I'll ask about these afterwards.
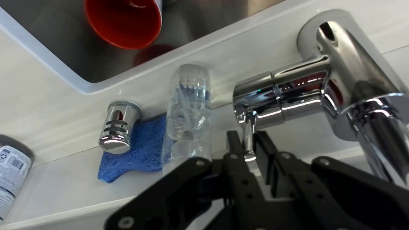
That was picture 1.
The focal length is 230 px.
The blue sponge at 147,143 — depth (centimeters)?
28.9
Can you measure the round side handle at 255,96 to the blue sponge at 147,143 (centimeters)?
15.5
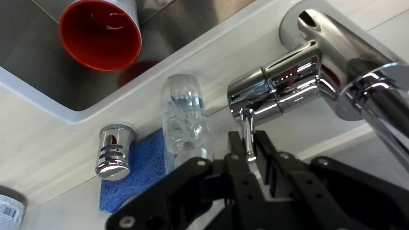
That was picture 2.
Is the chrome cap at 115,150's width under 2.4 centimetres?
no
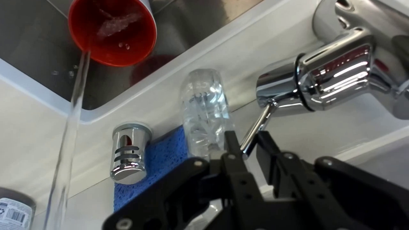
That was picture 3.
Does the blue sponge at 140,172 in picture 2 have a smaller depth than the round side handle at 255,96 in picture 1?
no
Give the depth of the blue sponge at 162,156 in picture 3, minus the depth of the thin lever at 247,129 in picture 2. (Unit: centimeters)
9.2
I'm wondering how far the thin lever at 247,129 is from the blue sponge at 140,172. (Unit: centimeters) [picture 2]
15.5
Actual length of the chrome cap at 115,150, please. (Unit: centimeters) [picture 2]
6.9
